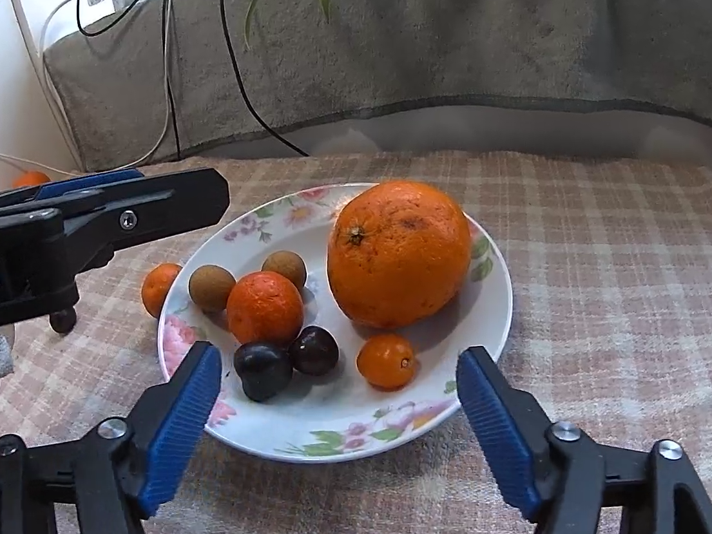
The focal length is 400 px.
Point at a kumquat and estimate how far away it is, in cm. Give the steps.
Pixel: (386, 361)
Opposite edges: (366, 340), (409, 383)
Size in the image = √((409 − 366)² + (383 − 340)²) = 61 px
True size ≈ 2.7 cm
Distance = focal length × true size ÷ size in the image = 400 × 2.7 ÷ 61 = 17.7 cm
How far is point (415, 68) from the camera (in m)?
0.318
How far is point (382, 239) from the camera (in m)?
0.166
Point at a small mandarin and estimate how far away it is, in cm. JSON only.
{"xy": [160, 288], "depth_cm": 22.2}
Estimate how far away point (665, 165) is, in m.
0.269
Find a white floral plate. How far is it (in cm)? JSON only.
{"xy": [334, 433], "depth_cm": 14.1}
